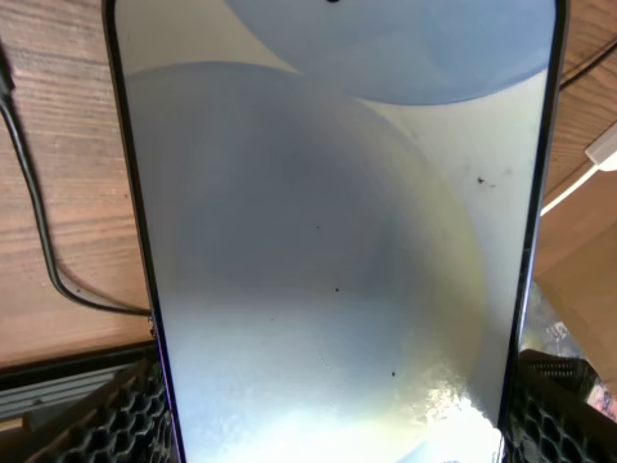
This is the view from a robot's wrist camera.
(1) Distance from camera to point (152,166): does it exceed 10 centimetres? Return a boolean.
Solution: false
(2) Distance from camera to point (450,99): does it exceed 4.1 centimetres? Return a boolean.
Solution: true
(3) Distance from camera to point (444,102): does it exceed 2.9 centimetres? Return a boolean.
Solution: true
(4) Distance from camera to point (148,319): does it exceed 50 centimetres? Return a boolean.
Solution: false
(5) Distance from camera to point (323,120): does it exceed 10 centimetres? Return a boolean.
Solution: false
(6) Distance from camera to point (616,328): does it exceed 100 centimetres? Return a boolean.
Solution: false
